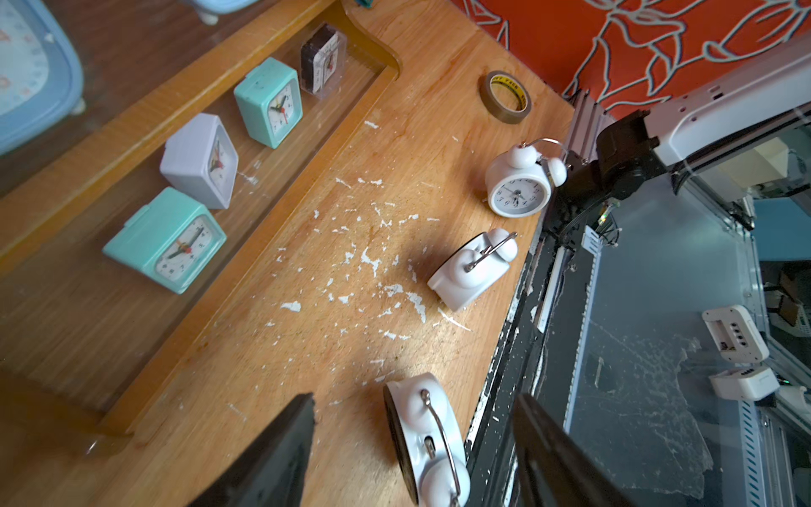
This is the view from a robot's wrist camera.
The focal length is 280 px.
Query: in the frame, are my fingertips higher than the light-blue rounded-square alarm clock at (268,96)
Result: No
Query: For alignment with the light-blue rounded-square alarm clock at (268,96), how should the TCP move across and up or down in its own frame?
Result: Left by 13.4 cm, up by 8.5 cm
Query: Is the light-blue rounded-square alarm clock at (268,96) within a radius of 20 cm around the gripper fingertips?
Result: No
